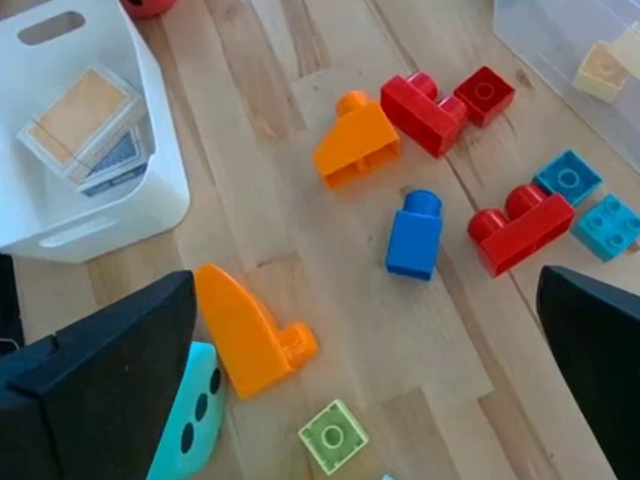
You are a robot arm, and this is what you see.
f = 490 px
Sliding the curved orange block at <264, 351> straight sideways in the image until it meets the blue peg block at <416, 228>, which direction would it travel: right or left? Right.
Moving the red stud block at <430, 120> the least distance sideways to touch a side border, which border, right or left, would it touch? Right.
Is this statement true or false: the red stud block at <430, 120> is not to the left of the small green square tile at <333, 437>? True.
Put a dot at the midpoint of the curved orange block at <264, 351> and the blue peg block at <416, 228>: is the curved orange block at <264, 351> to the dot's right or left? Left.
